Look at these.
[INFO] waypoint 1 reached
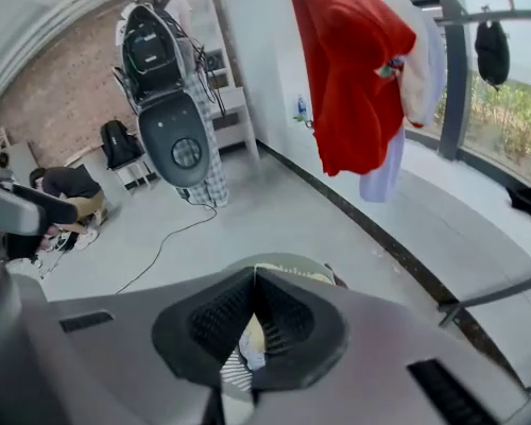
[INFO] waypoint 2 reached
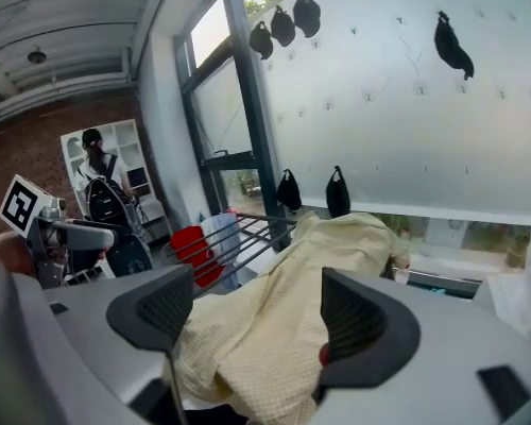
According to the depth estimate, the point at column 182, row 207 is 1620 mm from the camera.
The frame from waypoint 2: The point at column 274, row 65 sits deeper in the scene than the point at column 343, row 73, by 165 mm.
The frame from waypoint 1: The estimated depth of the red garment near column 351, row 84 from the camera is 177 mm.
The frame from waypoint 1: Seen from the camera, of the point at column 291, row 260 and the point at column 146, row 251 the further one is the point at column 146, row 251.
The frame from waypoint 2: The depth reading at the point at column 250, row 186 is 1282 mm.
